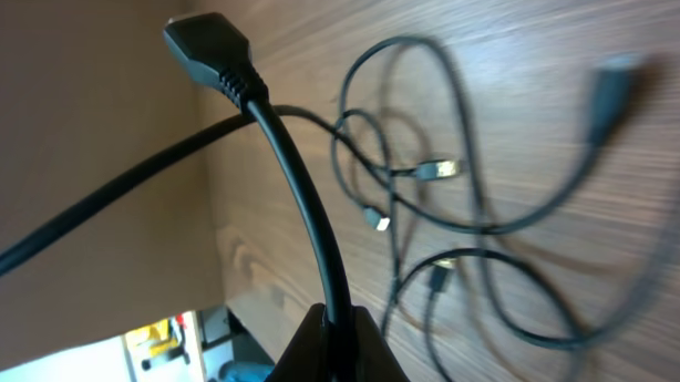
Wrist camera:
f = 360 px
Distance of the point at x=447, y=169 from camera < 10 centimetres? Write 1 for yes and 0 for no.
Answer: 0
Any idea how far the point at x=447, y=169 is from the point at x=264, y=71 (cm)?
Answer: About 31.1 centimetres, straight-line.
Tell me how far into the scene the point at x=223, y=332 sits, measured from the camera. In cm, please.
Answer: Estimated at 229.8 centimetres.
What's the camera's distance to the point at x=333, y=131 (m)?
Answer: It's roughly 0.377 metres from the lens.
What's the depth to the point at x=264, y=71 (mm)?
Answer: Roughly 477 millimetres.
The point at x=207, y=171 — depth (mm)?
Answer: 780 millimetres, roughly.
